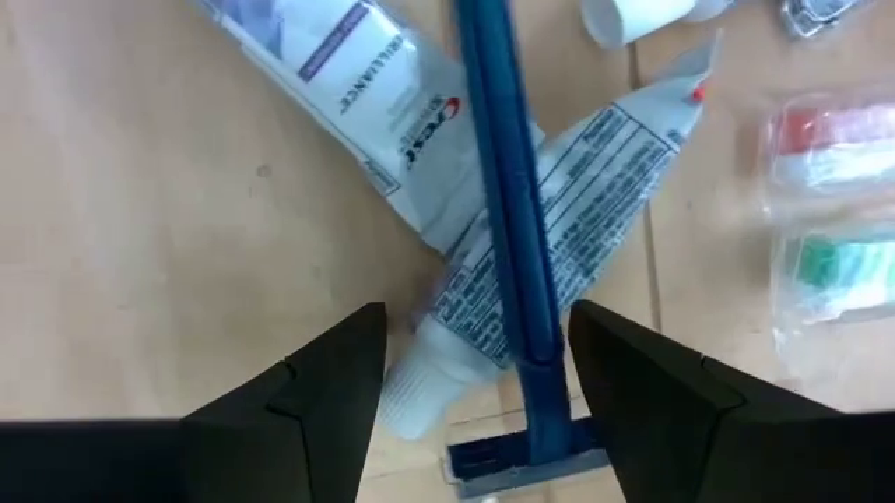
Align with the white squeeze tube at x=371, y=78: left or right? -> left
